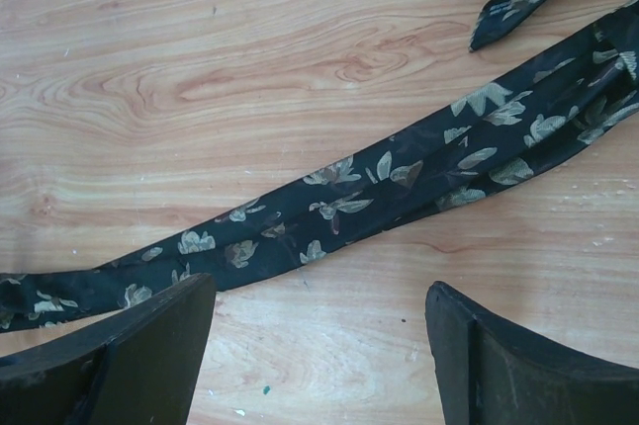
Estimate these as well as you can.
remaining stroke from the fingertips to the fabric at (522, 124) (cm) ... 10
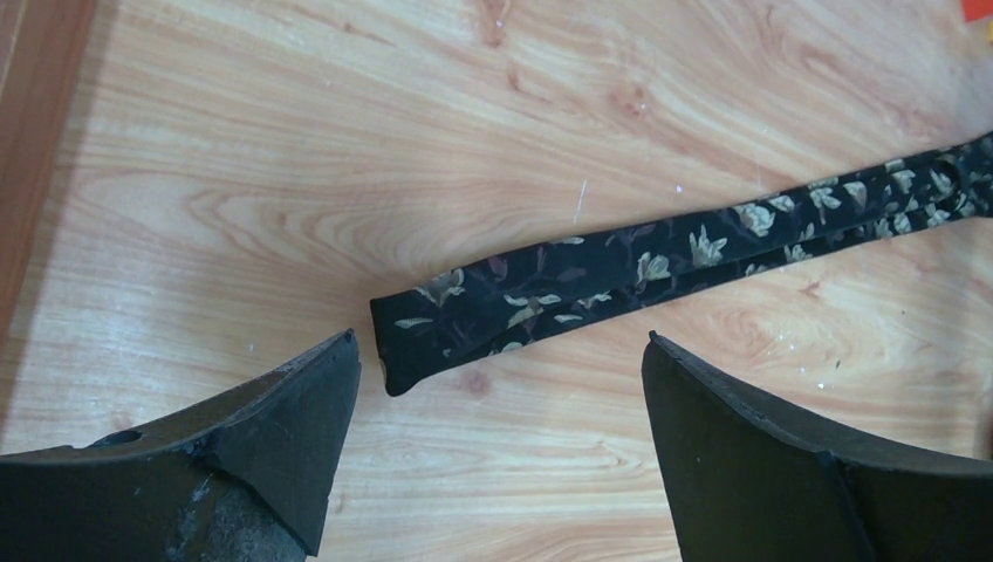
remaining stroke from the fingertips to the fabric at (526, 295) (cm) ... 6
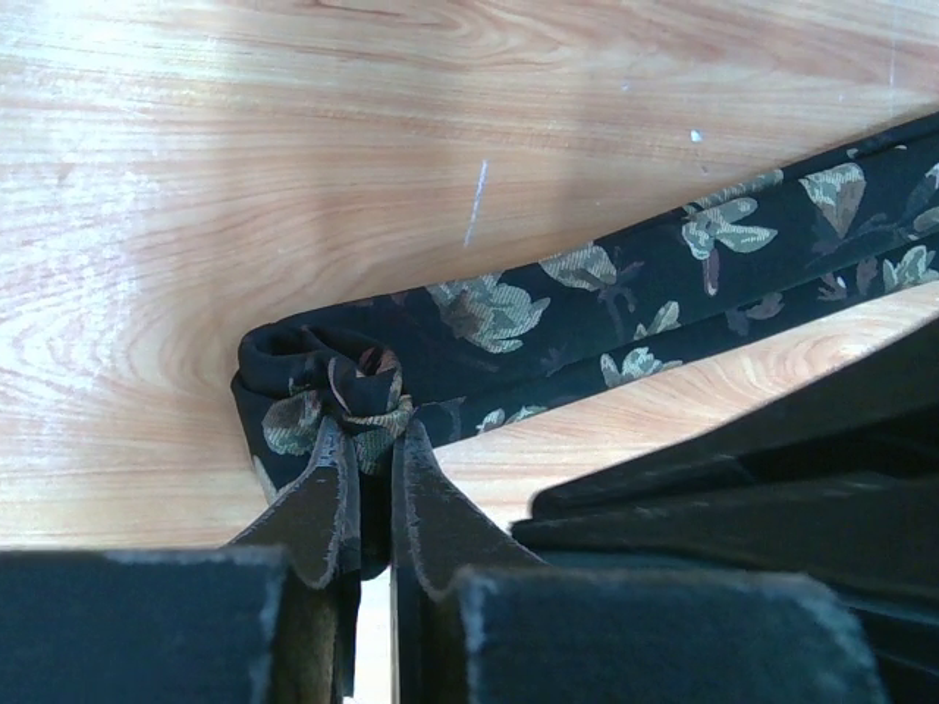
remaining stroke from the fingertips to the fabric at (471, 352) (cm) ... 3
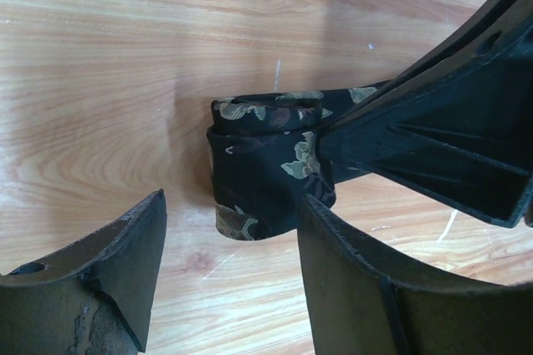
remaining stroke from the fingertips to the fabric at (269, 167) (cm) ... 1
